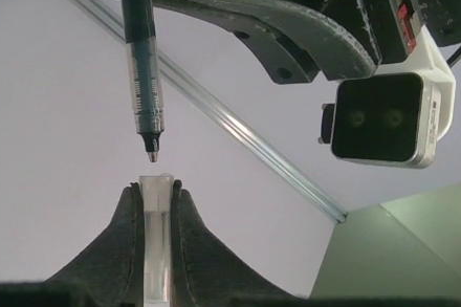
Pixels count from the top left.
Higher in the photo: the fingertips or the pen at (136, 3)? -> the pen at (136, 3)
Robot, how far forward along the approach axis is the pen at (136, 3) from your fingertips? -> 4.1 cm
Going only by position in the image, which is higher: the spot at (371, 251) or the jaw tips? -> the jaw tips
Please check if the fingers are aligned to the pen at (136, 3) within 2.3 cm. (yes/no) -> no
